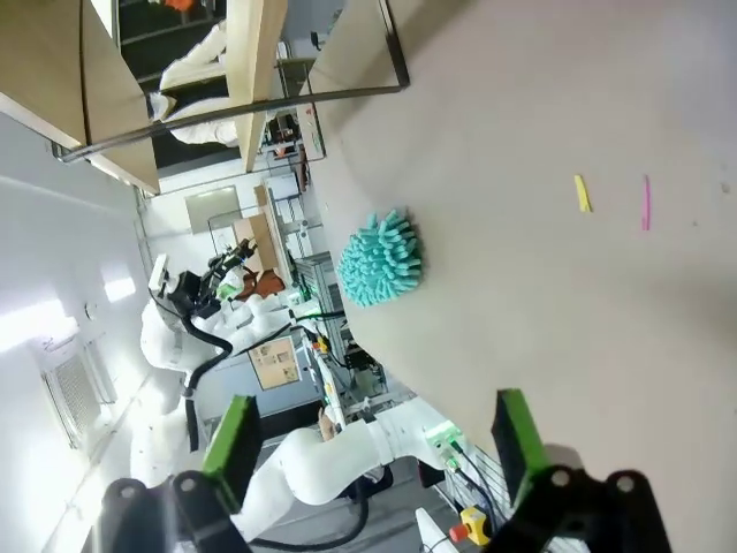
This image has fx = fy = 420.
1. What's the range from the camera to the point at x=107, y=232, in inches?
Approximately 156.6 inches.
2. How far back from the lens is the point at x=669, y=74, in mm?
It's roughly 145 millimeters from the lens.
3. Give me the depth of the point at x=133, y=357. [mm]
Somewhere near 3778 millimeters.
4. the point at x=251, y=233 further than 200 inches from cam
No
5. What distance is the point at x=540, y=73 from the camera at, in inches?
The point at x=540, y=73 sits about 9.1 inches away.
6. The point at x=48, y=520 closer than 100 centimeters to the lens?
No
